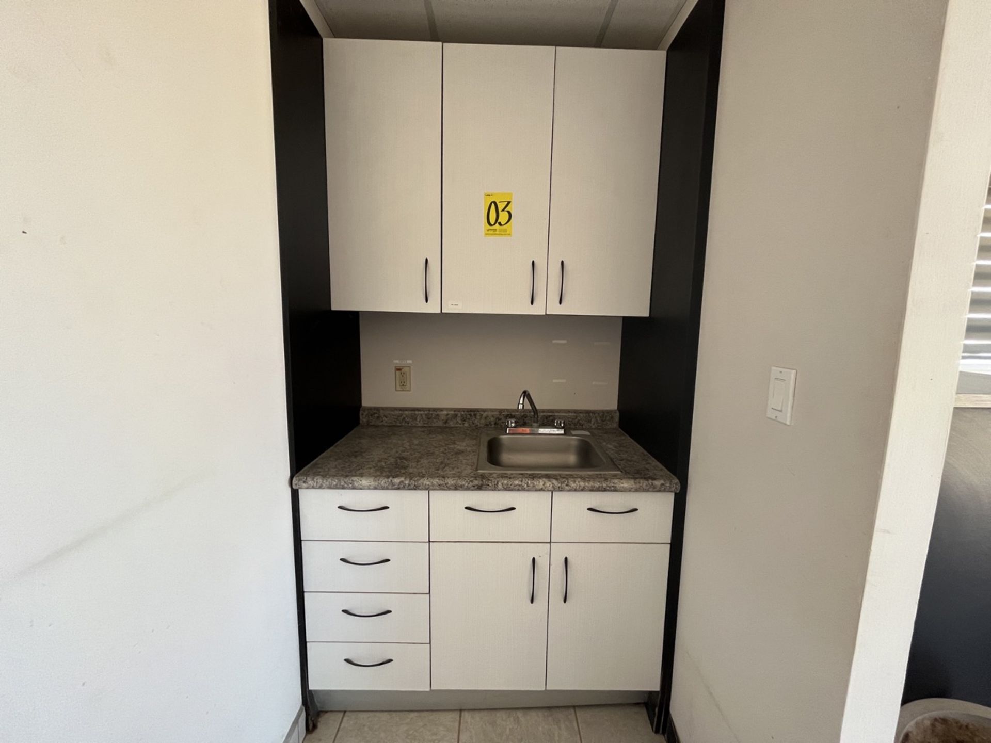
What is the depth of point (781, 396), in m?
0.90
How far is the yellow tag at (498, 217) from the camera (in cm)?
151.1
